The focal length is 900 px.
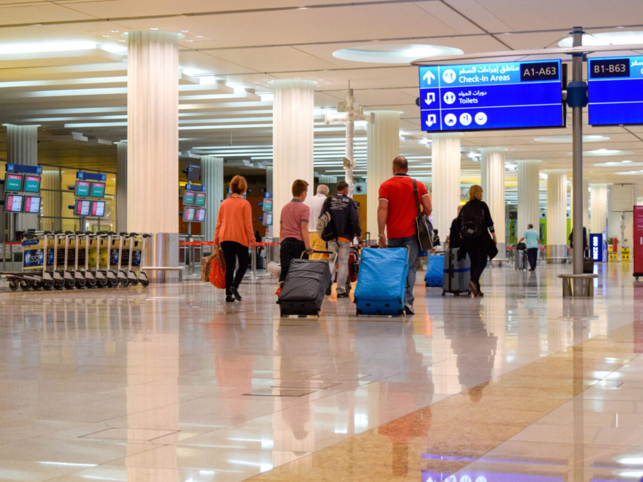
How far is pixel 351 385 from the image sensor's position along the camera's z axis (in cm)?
476

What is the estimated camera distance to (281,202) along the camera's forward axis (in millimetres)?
23830

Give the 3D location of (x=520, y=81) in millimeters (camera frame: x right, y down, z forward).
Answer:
(3358, -2692, 15219)

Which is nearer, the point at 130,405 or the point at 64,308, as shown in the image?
the point at 130,405

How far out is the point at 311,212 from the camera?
546 inches

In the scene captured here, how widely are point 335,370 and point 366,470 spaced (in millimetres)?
2512

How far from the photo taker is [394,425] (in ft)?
11.9

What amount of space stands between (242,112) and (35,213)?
755 centimetres

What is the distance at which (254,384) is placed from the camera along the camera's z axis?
480cm

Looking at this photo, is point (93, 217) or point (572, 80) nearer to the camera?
point (572, 80)

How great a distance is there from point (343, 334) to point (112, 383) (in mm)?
3167

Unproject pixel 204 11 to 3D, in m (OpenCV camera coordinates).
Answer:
(-2.22, -4.36, 17.05)

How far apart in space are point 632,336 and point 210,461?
5.11 metres

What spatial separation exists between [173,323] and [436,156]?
87.0 feet

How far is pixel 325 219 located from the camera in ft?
39.1

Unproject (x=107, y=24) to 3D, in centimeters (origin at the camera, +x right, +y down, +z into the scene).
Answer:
(-426, -432, 1783)

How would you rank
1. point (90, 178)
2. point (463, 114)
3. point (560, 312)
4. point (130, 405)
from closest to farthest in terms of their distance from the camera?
1. point (130, 405)
2. point (560, 312)
3. point (463, 114)
4. point (90, 178)

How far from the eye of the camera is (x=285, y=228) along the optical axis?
11658 mm

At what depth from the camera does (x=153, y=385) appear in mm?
4729

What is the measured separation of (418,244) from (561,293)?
5701 mm

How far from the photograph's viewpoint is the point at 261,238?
1674 inches

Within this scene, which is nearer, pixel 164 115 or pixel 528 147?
pixel 164 115

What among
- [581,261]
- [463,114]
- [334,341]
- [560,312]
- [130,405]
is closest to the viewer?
[130,405]
